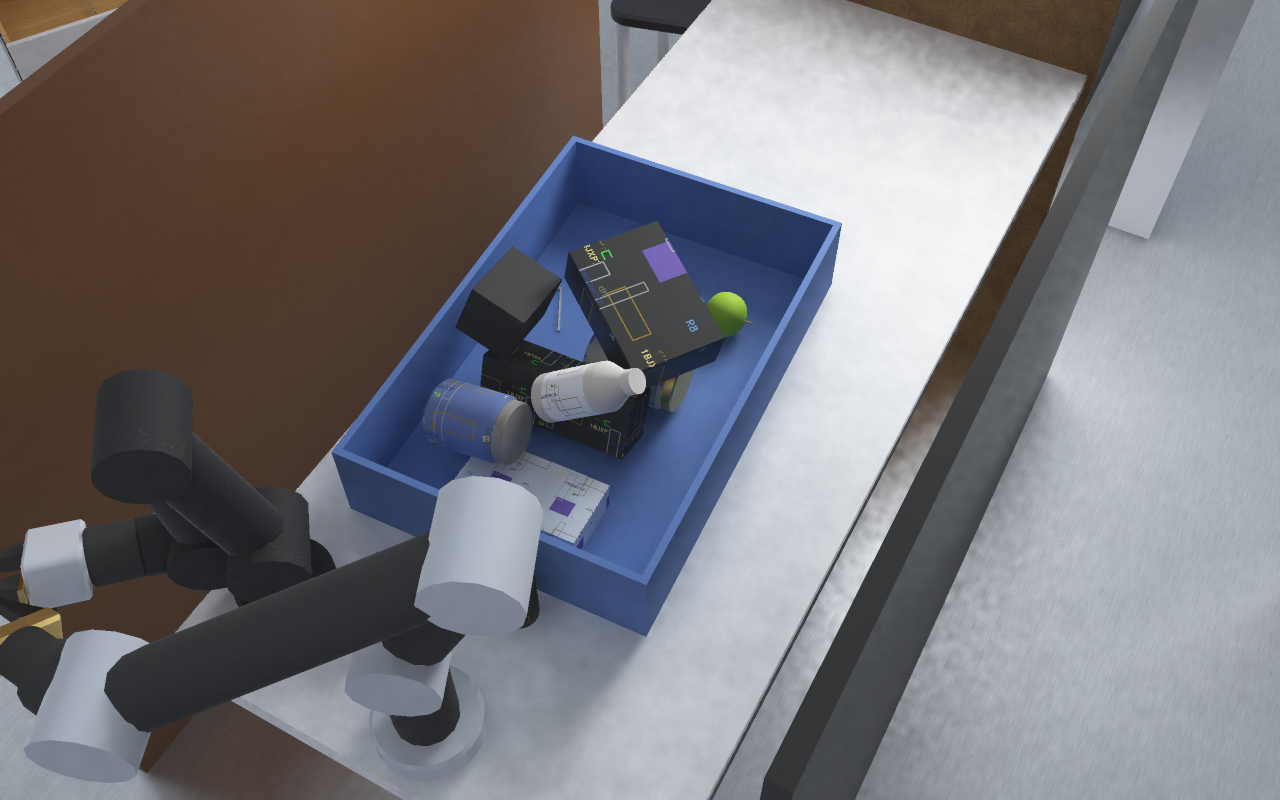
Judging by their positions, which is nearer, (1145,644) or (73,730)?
(73,730)

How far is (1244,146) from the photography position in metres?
3.019

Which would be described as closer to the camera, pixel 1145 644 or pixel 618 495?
pixel 618 495

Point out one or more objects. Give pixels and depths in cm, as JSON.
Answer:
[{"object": "jar", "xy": [477, 422], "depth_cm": 148.7}]

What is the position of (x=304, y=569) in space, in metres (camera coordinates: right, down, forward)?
(-0.359, 0.182, 1.366)

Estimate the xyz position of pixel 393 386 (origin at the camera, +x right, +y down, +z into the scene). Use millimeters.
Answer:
(-295, -16, 1527)

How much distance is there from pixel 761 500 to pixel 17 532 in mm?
935

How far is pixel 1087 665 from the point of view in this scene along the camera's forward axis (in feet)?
7.257

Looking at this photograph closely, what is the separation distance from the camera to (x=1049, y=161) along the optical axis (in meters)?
2.205

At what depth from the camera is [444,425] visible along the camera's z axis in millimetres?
1504

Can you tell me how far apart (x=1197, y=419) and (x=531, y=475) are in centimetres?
159.2

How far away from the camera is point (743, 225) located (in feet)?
5.760

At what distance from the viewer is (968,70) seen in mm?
2060

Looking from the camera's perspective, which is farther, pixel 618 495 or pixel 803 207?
pixel 803 207

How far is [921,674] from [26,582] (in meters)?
1.456

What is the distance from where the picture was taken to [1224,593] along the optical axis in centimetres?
229.6

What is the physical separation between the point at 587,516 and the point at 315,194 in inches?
28.69

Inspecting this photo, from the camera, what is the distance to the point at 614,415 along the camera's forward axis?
1.541 m
